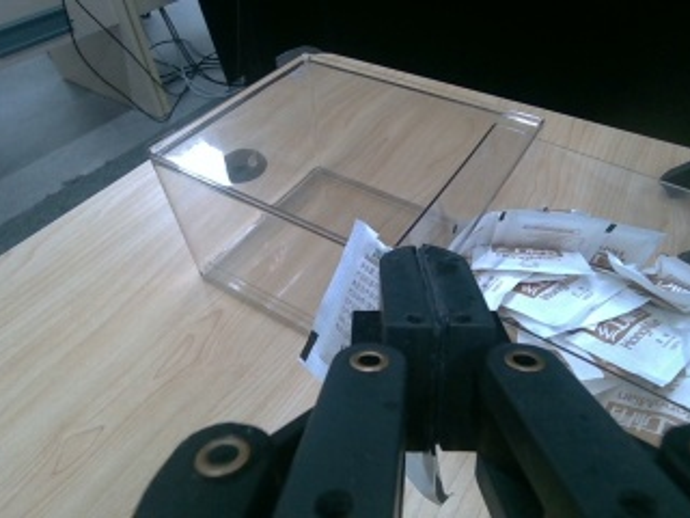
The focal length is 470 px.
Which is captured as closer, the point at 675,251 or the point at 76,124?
the point at 675,251

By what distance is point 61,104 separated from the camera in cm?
172.6

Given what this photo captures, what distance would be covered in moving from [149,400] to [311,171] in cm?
23.2

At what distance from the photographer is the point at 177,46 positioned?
165.5cm

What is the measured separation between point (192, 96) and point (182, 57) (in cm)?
23.0

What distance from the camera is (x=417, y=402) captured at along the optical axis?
0.08 meters

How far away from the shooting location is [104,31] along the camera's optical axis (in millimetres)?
1461

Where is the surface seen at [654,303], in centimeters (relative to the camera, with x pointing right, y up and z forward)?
(17.7, -2.5, 25.7)

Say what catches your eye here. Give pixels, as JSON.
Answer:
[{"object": "white sachet", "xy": [352, 281]}]

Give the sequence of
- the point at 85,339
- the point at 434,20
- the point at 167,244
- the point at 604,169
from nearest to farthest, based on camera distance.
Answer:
the point at 604,169, the point at 85,339, the point at 167,244, the point at 434,20

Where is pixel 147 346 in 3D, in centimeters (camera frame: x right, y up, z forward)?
(-13.0, -5.8, 31.5)

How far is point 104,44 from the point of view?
58.80 inches

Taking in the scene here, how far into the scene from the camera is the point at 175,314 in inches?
13.05

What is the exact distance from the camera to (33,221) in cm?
131.0

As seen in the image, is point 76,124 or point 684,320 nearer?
point 684,320

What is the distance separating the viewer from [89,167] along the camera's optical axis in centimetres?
146.6

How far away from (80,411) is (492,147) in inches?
11.60

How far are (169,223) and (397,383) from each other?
1.206 ft
